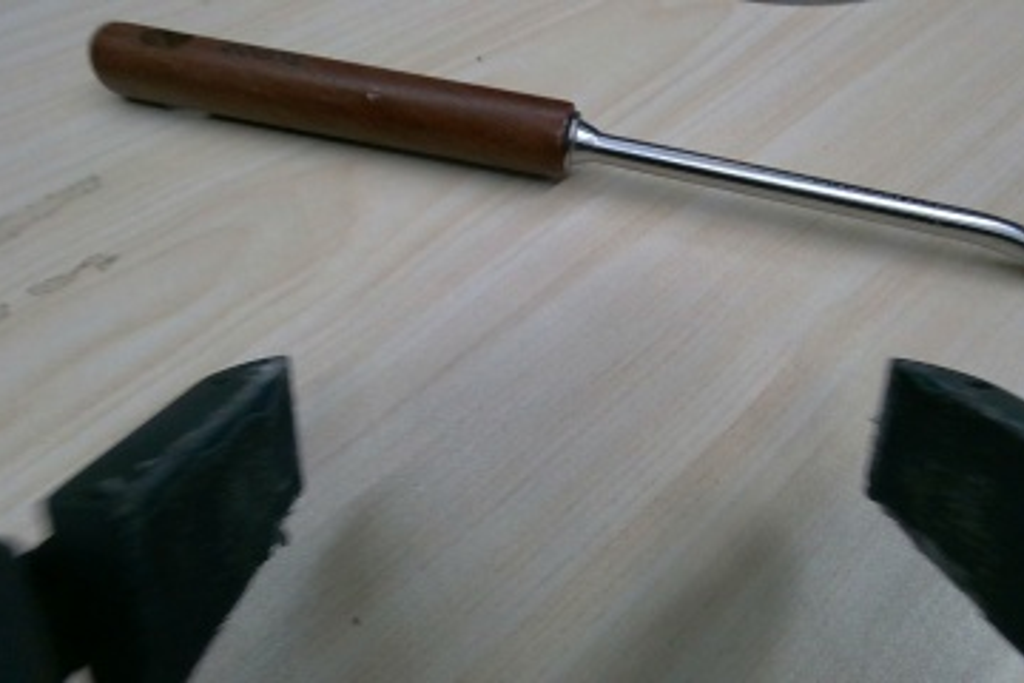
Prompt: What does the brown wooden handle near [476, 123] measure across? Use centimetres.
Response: 1.7 centimeters

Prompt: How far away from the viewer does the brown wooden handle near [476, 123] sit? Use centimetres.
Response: 14.5 centimeters

